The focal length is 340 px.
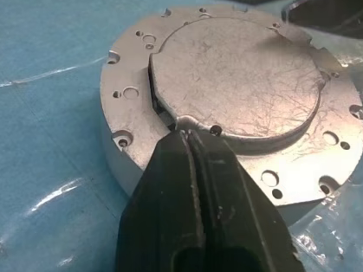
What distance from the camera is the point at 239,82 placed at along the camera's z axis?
0.391ft

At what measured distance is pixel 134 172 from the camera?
107mm

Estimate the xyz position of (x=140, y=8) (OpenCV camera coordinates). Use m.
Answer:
(-0.025, -0.078, 0.202)

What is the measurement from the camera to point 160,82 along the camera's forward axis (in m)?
0.115

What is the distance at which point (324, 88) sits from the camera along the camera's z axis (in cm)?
12.8

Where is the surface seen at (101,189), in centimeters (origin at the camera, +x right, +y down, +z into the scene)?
(-3.0, 2.0, 12.5)

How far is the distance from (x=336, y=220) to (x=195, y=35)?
3.44 inches

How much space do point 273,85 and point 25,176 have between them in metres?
0.093

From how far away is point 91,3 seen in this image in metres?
0.196

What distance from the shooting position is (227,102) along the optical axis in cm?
11.3

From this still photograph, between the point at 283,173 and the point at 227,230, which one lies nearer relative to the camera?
the point at 227,230

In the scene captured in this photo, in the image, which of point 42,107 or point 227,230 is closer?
point 227,230

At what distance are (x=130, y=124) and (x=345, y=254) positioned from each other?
0.285ft

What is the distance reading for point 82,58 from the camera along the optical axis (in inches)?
6.50

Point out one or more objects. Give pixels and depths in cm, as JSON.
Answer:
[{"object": "lid", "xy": [239, 78], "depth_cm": 12.0}]

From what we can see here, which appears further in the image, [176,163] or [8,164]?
[8,164]

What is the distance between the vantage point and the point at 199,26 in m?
0.134

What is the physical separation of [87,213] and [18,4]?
0.440ft
